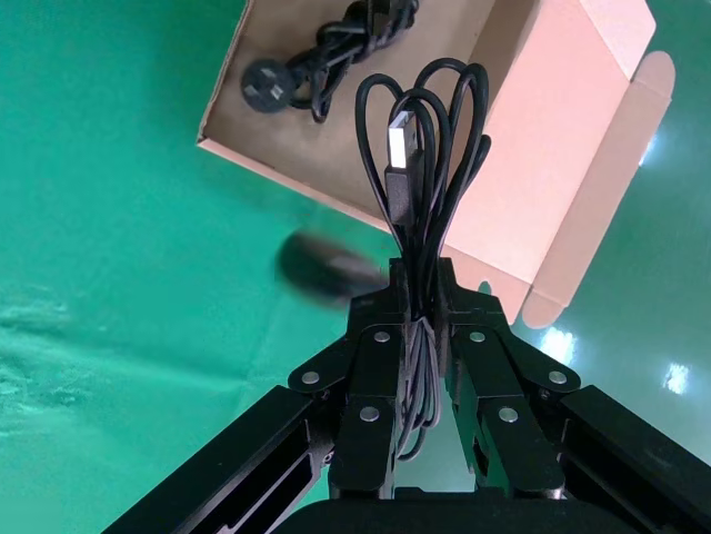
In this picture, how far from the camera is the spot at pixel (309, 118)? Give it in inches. 15.0 in
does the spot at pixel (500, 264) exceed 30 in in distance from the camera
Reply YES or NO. NO
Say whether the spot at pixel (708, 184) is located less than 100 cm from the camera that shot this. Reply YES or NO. YES
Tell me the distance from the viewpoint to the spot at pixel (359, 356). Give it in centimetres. 10.7 cm
